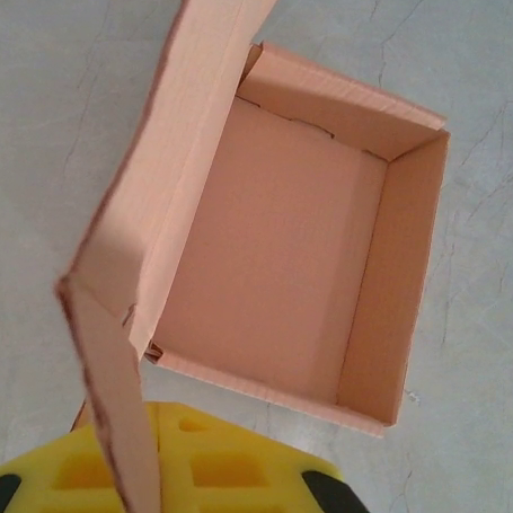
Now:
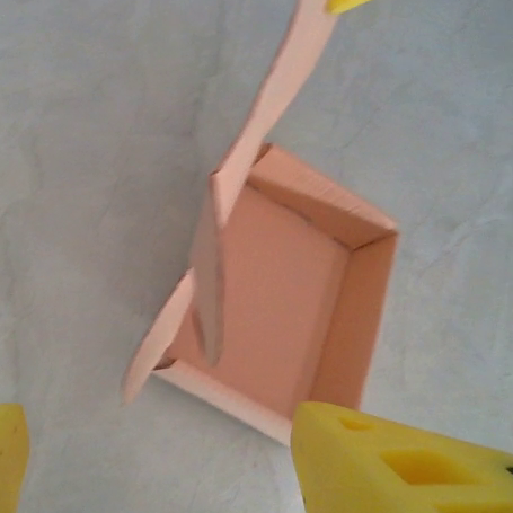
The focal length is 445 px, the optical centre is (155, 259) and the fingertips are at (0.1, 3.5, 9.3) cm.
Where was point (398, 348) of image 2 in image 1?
[442, 302]
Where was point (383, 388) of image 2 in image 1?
[421, 353]
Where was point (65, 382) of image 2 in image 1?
[33, 371]
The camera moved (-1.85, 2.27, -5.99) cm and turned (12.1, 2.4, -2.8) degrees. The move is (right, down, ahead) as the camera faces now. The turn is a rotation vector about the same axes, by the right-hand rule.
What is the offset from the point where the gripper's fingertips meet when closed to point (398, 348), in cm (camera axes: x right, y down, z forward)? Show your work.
Match in image 1: (442, 302)
Lens distortion: small
Without the rotation = (442, 302) rotated by (-12.1, -2.4, 2.8) degrees = (424, 412)
Parallax in y = 412 - 348 = 64 px
Pixels from centre = 412 - 259 = 153 px
Depth = (focal length * move down - pixels from centre * move ahead) / parallax = (445 * 2.27 - 153 * (-5.99)) / 64 = (1010.15 - (-916.47)) / 64 = 1926.62 / 64 = 30.1 cm
Right of the camera: about 16.6 cm
Down from the camera: about 6.1 cm
From the fingertips = (right, down, depth) - fingertips = (16.6, 6.1, 30.1) - (0.1, 3.5, 9.3) = (16.5, 2.6, 20.8) cm
Between the fingers? no
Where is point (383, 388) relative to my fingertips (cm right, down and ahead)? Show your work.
Match in image 1: (421, 353)
Lens distortion: small
Without the rotation = (421, 353) rotated by (-12.1, -2.4, 2.8) degrees = (407, 467)
Parallax in y = 467 - 388 = 79 px
Pixels from centre = 467 - 259 = 208 px
Depth = (focal length * move down - pixels from centre * move ahead) / parallax = (445 * 2.27 - 208 * (-5.99)) / 79 = (1010.15 - (-1245.92)) / 79 = 2256.07 / 79 = 28.6 cm
Right of the camera: about 14.8 cm
Down from the camera: about 8.4 cm
From the fingertips = (right, down, depth) - fingertips = (14.8, 8.4, 28.6) - (0.1, 3.5, 9.3) = (14.7, 4.9, 19.3) cm
Between the fingers? no
